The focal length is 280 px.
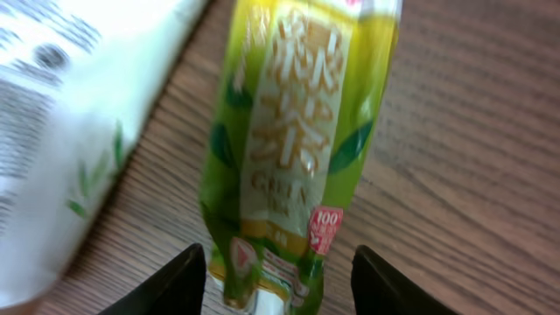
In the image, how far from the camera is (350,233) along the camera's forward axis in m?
0.135

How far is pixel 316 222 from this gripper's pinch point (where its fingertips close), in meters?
0.021

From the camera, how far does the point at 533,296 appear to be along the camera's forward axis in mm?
137

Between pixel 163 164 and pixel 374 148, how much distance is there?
0.324 ft

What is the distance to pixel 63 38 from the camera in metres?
0.092

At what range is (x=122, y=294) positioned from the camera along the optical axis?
14.0 centimetres

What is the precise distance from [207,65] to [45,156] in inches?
2.81

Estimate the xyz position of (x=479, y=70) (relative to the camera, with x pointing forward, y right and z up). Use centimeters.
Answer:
(12.8, 9.2, 3.9)

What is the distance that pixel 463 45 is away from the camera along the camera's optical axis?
12.7 centimetres

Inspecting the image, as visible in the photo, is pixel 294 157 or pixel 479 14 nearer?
pixel 294 157

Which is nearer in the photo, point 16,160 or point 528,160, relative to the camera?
point 16,160

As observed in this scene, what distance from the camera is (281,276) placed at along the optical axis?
94 mm

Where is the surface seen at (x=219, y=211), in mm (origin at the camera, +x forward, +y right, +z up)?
(92, -19, -18)

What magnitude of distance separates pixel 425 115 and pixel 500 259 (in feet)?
0.258

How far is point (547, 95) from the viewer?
128 mm

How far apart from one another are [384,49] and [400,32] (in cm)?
5.2

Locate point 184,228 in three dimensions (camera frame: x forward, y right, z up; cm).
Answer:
(13.6, -4.5, -3.5)

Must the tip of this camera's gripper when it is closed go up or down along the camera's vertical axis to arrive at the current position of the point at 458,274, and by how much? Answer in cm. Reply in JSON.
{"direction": "down", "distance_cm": 2.2}

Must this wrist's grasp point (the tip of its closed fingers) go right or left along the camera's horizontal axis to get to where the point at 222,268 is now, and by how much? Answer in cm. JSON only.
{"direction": "left", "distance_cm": 1.9}

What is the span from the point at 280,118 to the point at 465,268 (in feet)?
0.402

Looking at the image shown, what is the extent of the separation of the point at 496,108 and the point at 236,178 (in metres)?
0.124

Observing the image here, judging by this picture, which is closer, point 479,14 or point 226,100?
point 226,100

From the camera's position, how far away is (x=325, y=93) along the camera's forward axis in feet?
0.275

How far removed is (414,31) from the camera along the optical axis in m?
0.127

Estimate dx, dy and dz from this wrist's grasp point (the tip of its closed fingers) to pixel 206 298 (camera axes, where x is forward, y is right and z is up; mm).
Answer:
(44, -35, -35)
